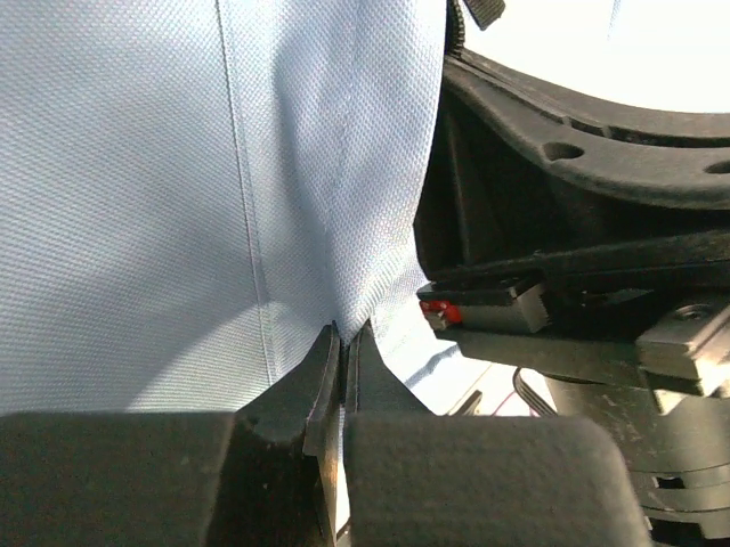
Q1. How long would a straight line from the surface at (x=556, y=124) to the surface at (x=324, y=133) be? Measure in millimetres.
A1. It's about 69 mm.

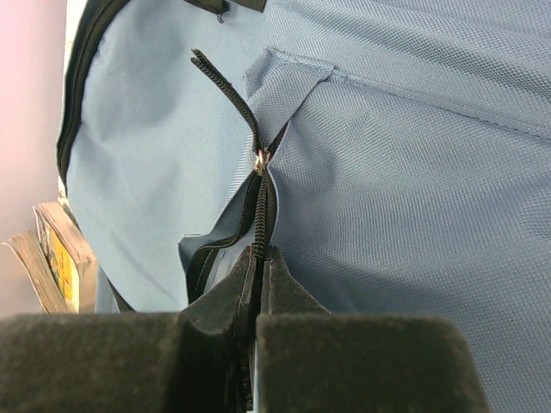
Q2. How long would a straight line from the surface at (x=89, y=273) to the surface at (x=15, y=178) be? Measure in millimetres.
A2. It's about 274 mm.

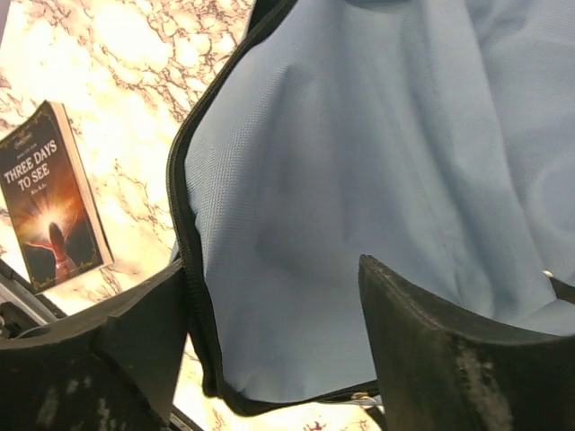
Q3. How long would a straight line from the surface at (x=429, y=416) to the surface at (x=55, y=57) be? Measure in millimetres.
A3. It's about 537 mm.

